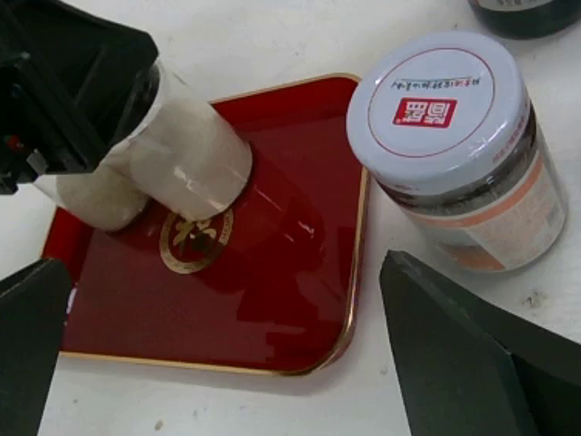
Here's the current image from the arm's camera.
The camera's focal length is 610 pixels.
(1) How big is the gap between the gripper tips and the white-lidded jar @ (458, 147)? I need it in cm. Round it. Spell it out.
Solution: Nine centimetres
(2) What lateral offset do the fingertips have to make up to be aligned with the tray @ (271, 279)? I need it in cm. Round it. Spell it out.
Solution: Two centimetres to the right
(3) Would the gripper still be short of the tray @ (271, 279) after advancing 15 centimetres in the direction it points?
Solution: No
